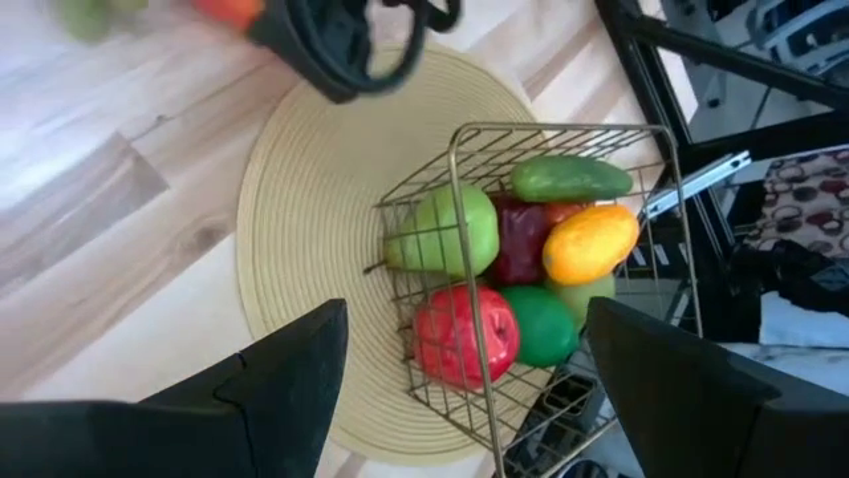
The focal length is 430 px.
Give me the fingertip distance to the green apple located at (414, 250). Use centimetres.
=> 22 cm
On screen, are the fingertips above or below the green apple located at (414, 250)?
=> below
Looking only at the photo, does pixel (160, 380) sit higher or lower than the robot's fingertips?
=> lower
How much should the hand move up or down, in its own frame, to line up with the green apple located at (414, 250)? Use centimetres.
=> down 6 cm
